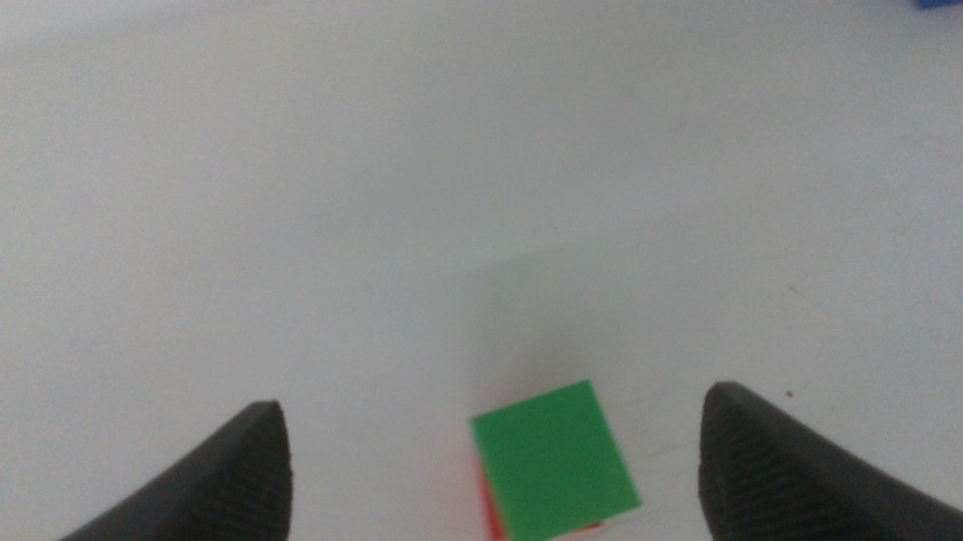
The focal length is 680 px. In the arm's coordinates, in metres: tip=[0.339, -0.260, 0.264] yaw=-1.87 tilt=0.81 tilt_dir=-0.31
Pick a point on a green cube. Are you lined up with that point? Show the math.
Green cube: at (555, 460)
Going straight down, the gripper lands at: (502, 508)
Gap right in the picture ≈ 0.020 m
Gap up in the picture ≈ 0.014 m
Picture right, in the arm's axes = (cos(yaw), sin(yaw)) = (cos(-1.87), sin(-1.87)) = (-0.295, -0.956)
Picture up, in the arm's axes = (-sin(yaw), cos(yaw)) = (0.956, -0.295)
Move = gap right × picture right + gap up × picture up = 0.020 × (-0.295, -0.956) + 0.014 × (0.956, -0.295) = (0.007, -0.023) m
Target = tip + move = (0.339, -0.260) + (0.007, -0.023) = (0.346, -0.283) m
Length of the move = √(0.007² + (-0.023)²) = 0.024 m
Lined up (within 0.02 m)? 0.024 ≥ 0.02, so no
